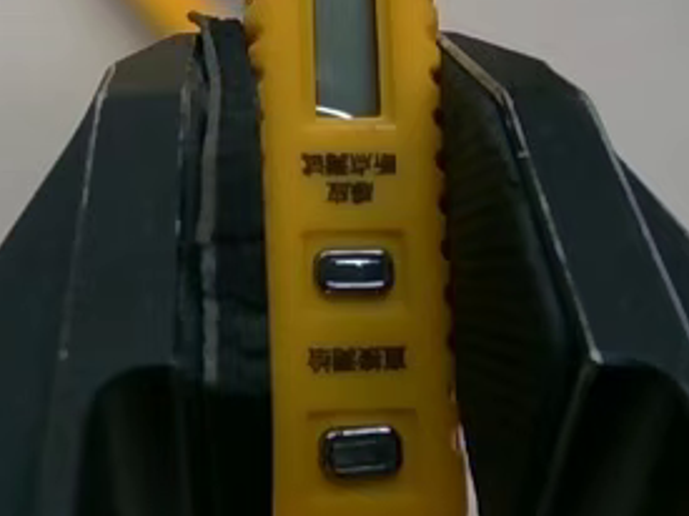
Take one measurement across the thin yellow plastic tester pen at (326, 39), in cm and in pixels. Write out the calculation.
Real size ~ 1.5 cm
Endpoints: (252, 44), (435, 34)
Size in pixels = sqrt((435 - 252)**2 + (44 - 34)**2) = 183 px
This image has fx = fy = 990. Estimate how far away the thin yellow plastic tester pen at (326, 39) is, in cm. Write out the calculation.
Distance = focal length * real size / size in pixels = 990 * 1.5 / 183 = 8.1 cm
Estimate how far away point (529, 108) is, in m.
0.072
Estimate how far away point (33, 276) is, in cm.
6.1
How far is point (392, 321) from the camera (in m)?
0.075
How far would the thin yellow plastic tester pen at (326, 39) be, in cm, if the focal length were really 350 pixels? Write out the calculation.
Distance = focal length * real size / size in pixels = 350 * 1.5 / 183 = 2.9 cm
